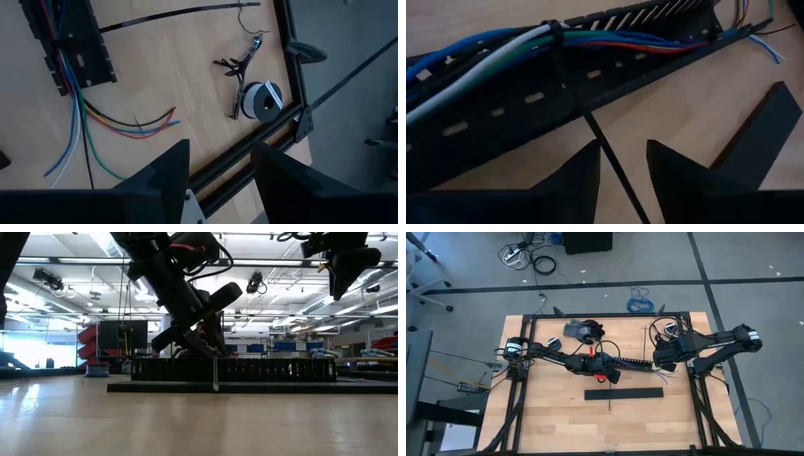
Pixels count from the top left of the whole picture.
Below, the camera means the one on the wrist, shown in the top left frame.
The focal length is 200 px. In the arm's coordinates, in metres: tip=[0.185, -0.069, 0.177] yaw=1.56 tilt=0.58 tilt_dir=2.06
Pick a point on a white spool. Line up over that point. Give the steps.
White spool: pixel (261, 99)
Where the gripper would land: (138, 114)
Offset right in the image ≈ 0.193 m
Offset up in the image ≈ 0.019 m
Image right, in the arm's axes = (cos(yaw), sin(yaw)) = (cos(1.56), sin(1.56)) = (0.011, 1.000)
Image up, in the arm's axes = (-sin(yaw), cos(yaw)) = (-1.000, 0.011)
Move = offset right × image right + offset up × image up = 0.193 × (0.011, 1.000) + 0.019 × (-1.000, 0.011) = (-0.017, 0.193) m
Goal = tip + move = (0.185, -0.069) + (-0.017, 0.193) = (0.168, 0.124) m
Length of the move = √((-0.017)² + 0.193²) = 0.194 m
Already lined up (within 0.02 m)? 0.194 ≥ 0.02, so no
